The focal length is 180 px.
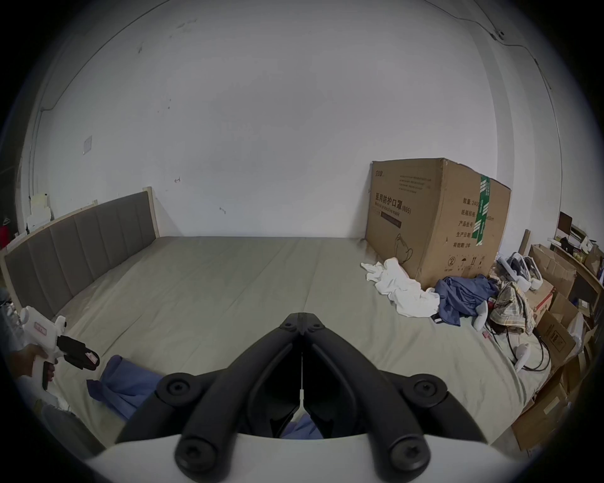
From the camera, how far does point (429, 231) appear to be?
0.505 metres

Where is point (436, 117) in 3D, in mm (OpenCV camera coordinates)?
(957, -883, 821)

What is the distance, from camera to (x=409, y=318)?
45.9cm

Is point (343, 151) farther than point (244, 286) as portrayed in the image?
Yes

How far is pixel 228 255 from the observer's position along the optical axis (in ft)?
2.761

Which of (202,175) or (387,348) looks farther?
(202,175)

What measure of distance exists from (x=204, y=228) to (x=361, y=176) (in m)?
1.085

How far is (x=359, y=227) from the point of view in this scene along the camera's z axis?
1.135 metres

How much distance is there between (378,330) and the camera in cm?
42.9

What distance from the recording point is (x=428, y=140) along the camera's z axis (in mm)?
897

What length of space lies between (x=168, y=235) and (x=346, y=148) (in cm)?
138.1

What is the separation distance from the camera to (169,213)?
3.458 feet

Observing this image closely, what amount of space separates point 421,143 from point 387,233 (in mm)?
737

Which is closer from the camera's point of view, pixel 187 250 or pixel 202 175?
pixel 187 250

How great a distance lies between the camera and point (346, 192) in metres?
1.048

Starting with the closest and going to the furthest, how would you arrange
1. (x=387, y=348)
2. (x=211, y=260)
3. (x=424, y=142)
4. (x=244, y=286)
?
(x=387, y=348), (x=244, y=286), (x=211, y=260), (x=424, y=142)

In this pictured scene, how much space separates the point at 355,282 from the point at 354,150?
2.519ft

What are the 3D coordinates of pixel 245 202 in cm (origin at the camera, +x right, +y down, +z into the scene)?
(-34.7, -24.6, 105.5)

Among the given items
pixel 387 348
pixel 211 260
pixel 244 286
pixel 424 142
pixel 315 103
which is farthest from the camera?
pixel 424 142

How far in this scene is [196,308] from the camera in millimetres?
478

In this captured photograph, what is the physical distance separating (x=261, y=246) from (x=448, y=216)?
869 millimetres

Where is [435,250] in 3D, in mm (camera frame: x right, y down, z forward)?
(465, 30, 511)

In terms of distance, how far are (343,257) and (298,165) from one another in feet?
1.905
